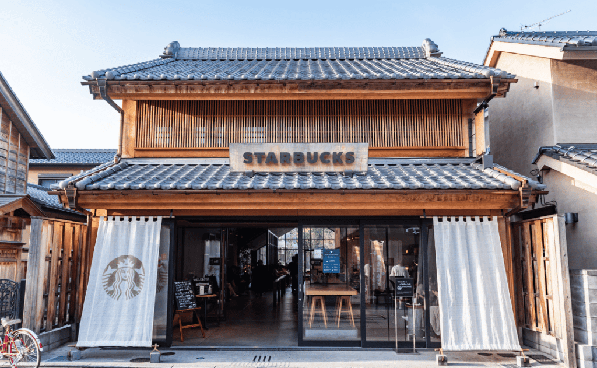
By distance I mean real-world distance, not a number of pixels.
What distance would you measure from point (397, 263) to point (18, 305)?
22.9 ft

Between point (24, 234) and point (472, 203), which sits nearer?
point (472, 203)

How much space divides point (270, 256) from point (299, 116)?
46.8 feet

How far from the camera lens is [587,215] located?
8.41 metres

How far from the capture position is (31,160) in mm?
23344

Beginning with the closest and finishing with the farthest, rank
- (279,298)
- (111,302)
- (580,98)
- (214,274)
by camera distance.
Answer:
(111,302)
(580,98)
(214,274)
(279,298)

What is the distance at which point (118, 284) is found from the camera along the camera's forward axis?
7617 mm

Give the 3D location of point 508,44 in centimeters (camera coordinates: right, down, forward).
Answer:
(576, -382, 1150)

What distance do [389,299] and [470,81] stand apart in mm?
4647

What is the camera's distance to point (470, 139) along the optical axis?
9.28 meters

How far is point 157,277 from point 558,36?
35.4 feet

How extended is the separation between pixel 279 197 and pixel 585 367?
18.5 ft

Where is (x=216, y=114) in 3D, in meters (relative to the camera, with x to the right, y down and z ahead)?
(-1.87, -1.57, 9.52)

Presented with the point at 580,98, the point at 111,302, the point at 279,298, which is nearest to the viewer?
the point at 111,302

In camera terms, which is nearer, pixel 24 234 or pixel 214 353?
pixel 214 353

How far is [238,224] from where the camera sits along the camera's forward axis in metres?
10.5

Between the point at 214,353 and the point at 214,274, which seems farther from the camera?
the point at 214,274

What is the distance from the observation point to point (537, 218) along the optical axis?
763cm

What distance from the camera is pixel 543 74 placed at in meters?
10.2

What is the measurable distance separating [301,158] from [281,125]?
4.47 feet

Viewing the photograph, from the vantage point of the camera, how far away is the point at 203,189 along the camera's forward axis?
727 centimetres

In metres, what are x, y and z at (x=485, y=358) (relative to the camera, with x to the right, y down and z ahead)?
(3.36, 3.13, 7.52)

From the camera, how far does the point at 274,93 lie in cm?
881
